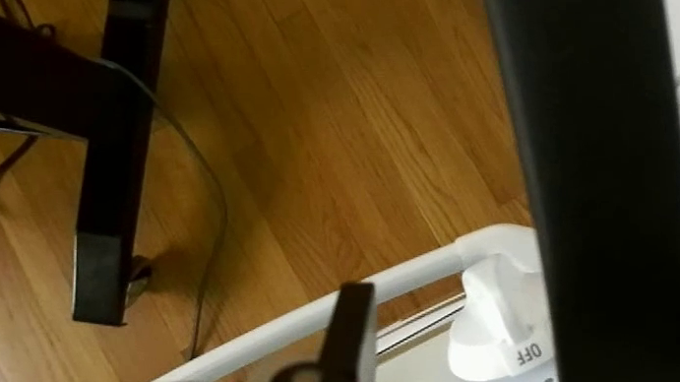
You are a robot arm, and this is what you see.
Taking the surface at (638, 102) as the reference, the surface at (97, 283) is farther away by 1000 mm.
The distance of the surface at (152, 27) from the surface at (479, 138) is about 536 mm.
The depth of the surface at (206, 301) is 1228 mm.
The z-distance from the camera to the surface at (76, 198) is 1274 mm.
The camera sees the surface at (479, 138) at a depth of 1192 mm.
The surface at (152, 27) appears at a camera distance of 1139 mm.
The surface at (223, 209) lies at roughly 1241 mm from the camera.
